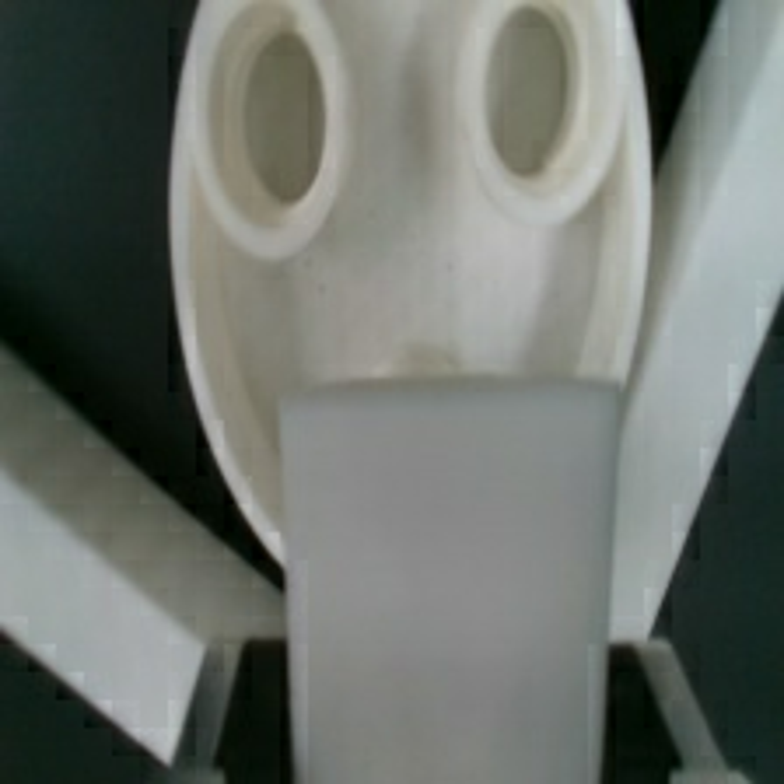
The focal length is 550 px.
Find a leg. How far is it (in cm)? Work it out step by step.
Location: (449, 579)
Endpoints: (288, 582), (607, 582)
Size in the image = 607 - 288 = 319 px
True size ≈ 3.9 cm
Depth = focal length × true size / size in the image = 550 × 3.9 / 319 = 6.7 cm
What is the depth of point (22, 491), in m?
0.12
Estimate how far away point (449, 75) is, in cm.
13.1
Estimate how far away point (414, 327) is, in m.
0.14
